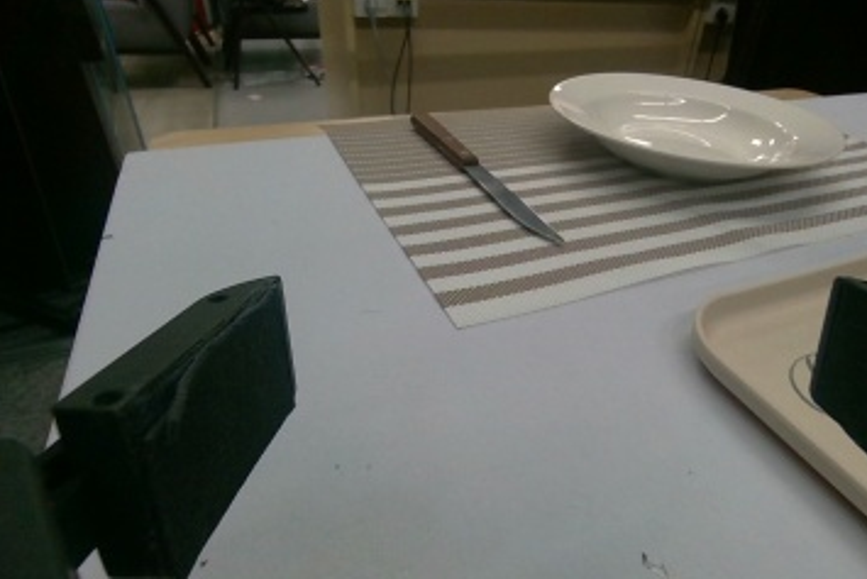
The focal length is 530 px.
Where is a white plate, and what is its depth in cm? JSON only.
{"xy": [699, 130], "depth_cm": 44.7}
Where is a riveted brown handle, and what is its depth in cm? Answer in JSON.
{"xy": [428, 128], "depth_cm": 40.5}
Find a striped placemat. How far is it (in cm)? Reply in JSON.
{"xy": [645, 225], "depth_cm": 31.4}
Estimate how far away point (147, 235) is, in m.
0.265
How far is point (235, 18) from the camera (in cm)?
286.5
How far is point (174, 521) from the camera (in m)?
0.060
